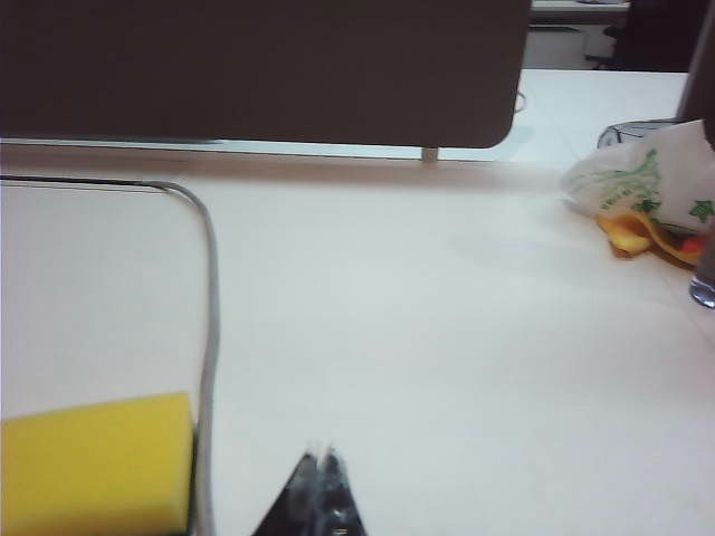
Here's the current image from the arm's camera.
Question: The surface at x=280, y=348 is how far from the camera? Reply in plain English.
Answer: 35.3 cm from the camera.

Question: Is the surface at x=187, y=128 in excess of 41 cm from the lens?
Answer: yep

Question: The surface at x=187, y=128 is how far from the surface at x=280, y=348? Reply in plain English.
Answer: 46.3 cm

Question: is the surface at x=695, y=304 closer than 80 cm to the camera
Answer: yep

Question: Work out how far the surface at x=115, y=307 is from the surface at x=472, y=374. Reply in plain English.
Answer: 27.5 cm

Question: From the camera, how far is the surface at x=524, y=341? Reply in plain English.
Answer: Close to 35.9 cm.

